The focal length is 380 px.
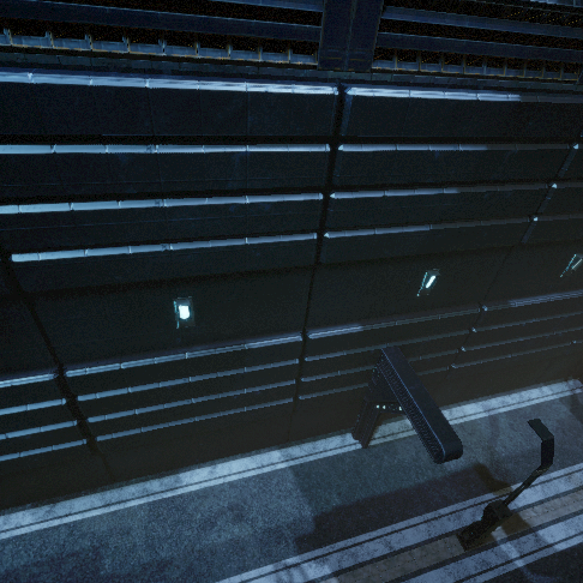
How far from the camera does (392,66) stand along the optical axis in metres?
7.18

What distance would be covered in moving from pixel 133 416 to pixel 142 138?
7.40 m

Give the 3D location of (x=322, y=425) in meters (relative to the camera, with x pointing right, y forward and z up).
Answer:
(1.16, 14.12, -5.05)

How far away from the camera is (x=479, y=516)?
1265 centimetres

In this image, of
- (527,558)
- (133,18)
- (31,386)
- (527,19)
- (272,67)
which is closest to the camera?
(133,18)

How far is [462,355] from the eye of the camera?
44.2 feet

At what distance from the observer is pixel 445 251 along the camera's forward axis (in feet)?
32.6

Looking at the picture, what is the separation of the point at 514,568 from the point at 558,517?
2.79 meters

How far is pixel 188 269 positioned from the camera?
8047 millimetres

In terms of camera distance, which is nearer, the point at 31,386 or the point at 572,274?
the point at 31,386

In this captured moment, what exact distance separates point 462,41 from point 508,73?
1397mm

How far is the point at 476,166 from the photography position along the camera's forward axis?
852 centimetres

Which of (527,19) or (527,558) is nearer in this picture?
(527,19)

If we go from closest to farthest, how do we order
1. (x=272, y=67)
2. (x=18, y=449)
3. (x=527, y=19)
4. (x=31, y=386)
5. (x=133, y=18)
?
(x=133, y=18) < (x=272, y=67) < (x=527, y=19) < (x=31, y=386) < (x=18, y=449)

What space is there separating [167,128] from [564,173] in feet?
30.1

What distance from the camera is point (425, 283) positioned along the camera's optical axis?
10642 mm

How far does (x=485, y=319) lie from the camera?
1244 cm

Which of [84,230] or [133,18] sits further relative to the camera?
[84,230]

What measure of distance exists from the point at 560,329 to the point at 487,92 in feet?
35.9

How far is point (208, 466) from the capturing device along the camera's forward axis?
13329 mm

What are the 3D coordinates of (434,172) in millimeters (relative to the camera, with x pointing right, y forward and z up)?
(3073, 8298, 2525)

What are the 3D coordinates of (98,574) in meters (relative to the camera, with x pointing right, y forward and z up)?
(-5.48, 10.62, -8.08)

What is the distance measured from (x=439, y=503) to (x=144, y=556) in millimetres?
9729
